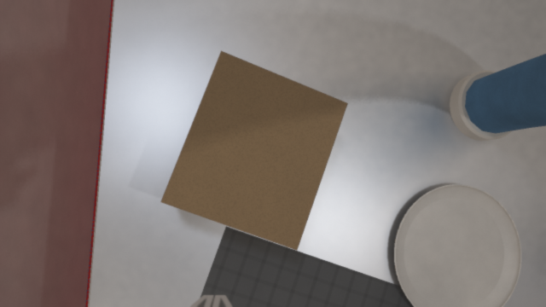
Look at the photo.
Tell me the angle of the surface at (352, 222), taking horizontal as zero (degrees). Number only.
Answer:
0
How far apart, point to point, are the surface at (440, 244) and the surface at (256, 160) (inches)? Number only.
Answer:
11.0
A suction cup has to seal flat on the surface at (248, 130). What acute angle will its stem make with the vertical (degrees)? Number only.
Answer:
0
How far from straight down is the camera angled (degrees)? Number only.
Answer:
10
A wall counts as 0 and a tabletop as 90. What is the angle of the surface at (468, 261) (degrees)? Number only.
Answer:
90
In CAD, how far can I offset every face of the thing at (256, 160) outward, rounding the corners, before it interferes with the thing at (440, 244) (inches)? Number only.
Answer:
5.3
